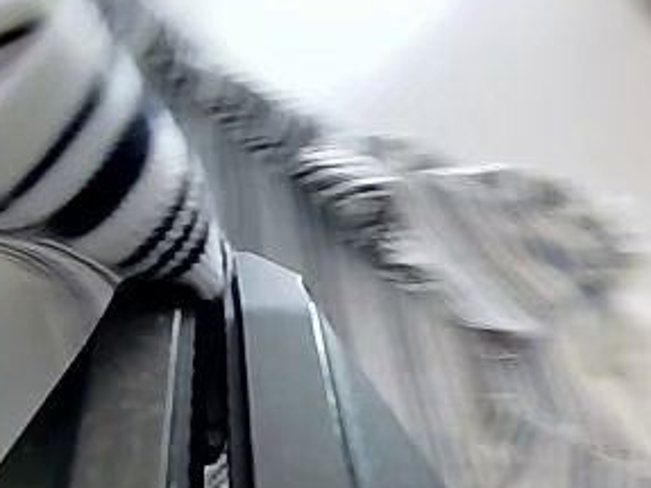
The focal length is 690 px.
| lens-to-point at column 316, row 475 distance | 60 millimeters |
| distance from camera to the point at column 339, row 200 | 296 millimeters |
| the point at column 352, row 268 range from camera | 283 millimeters |
| closer to camera (the point at column 41, row 198 vs the point at column 470, row 248) | the point at column 41, row 198 |
| measured depth of the point at column 175, row 225 | 71 millimeters |
| the point at column 137, row 207 depth value | 66 millimeters |
| straight-line distance the point at column 352, row 268 to the point at column 137, row 207 | 219 millimeters |
| the point at column 339, row 200 ↔ the point at column 175, row 225 distance | 227 millimeters |
